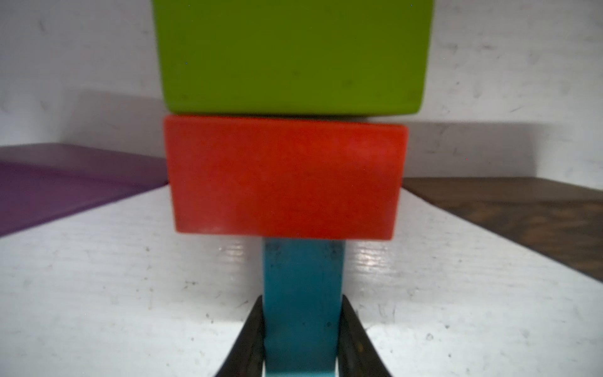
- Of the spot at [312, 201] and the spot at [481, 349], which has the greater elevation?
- the spot at [312, 201]
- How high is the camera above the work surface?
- around 0.080 m
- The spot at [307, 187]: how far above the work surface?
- around 0.028 m
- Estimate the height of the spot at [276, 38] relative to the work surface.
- around 0.028 m
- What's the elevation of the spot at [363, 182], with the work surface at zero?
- around 0.028 m
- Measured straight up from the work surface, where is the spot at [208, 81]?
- around 0.028 m
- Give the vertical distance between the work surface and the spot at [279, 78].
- around 0.028 m
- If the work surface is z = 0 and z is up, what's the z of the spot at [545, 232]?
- around 0.028 m
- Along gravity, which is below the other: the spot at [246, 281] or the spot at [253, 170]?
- the spot at [246, 281]
